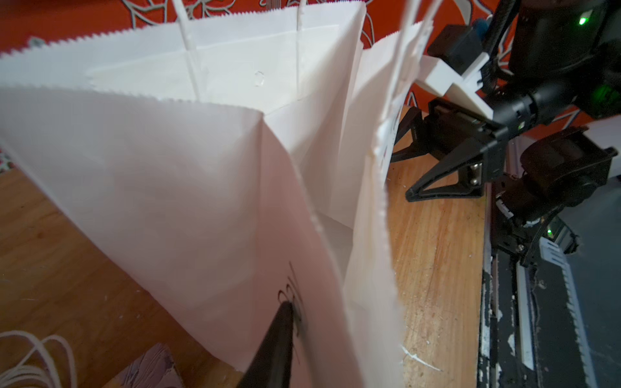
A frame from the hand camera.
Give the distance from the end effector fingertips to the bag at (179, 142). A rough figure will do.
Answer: 3 in.
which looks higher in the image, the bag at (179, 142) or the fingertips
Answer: The bag at (179, 142).
